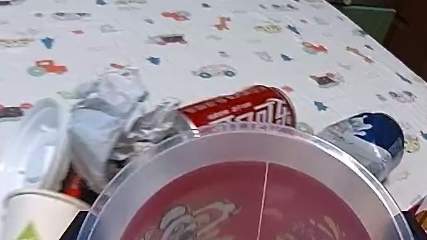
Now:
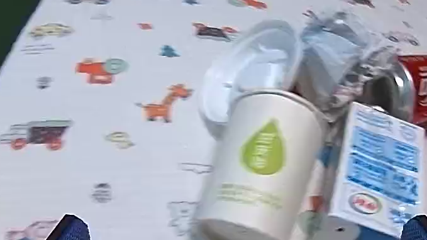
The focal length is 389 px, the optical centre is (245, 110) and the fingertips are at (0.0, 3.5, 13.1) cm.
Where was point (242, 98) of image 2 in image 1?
[9, 198]
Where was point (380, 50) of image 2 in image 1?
[151, 112]
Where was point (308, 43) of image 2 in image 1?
[72, 122]
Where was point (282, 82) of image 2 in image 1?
[53, 168]
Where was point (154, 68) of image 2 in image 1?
out of view
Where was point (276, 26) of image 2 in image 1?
[49, 104]
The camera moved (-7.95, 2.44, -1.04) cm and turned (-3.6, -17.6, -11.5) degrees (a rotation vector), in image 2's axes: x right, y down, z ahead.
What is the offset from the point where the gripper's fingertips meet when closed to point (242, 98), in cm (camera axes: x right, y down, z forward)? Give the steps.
Match in image 1: (9, 198)
Lens distortion: too large to triangulate
Estimated depth ~ 24.2 cm
Right of the camera = (x - centre x) * depth / focal length = (242 - 245) * 24.2 / 389 = -0.2 cm
Down from the camera = (y - centre y) * depth / focal length = (98 - 110) * 24.2 / 389 = -0.7 cm
From the fingertips = (right, down, depth) - fingertips = (-0.2, -0.7, 24.2) - (0.0, 3.5, 13.1) = (-0.2, -4.2, 11.1) cm
Would closing now pinch that exact spot? no
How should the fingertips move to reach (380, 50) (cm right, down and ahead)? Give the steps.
Match in image 1: (151, 112)
Lens distortion: too large to triangulate
Estimated depth ~ 27.9 cm
Right of the camera ~ 10.2 cm
Down from the camera ~ -4.5 cm
From the fingertips = (right, down, depth) - fingertips = (10.2, -4.5, 27.9) - (0.0, 3.5, 13.1) = (10.2, -8.0, 14.8) cm
Would closing now pinch that exact spot? no
